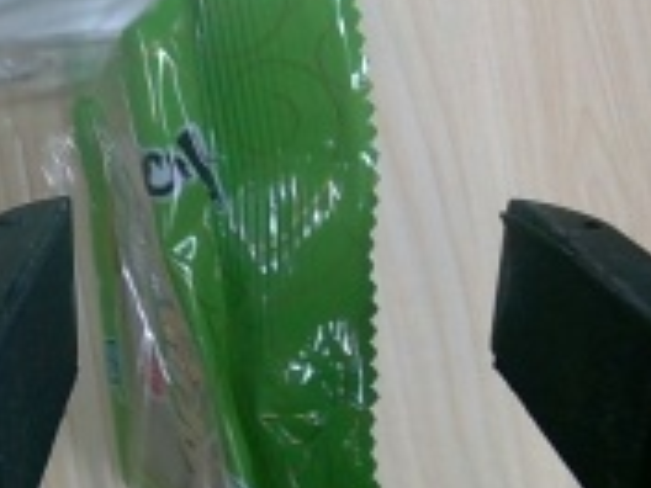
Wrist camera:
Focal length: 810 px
(1) Okay, the spot at pixel (623, 134) versus the spot at pixel (286, 319): which one's closer to the camera? Tell me briefly.
Solution: The spot at pixel (286, 319) sits closer.
(2) The packet near (249, 223) is how far from the camera? Tell me briefly.
Solution: Its depth is about 106 millimetres.
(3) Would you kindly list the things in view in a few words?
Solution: Green and clear plastic packet, black gripper fingers, pale wooden surface
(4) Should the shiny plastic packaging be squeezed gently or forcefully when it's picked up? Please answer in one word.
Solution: Gently
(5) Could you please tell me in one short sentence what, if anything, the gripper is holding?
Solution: The gripper isn't holding anything.
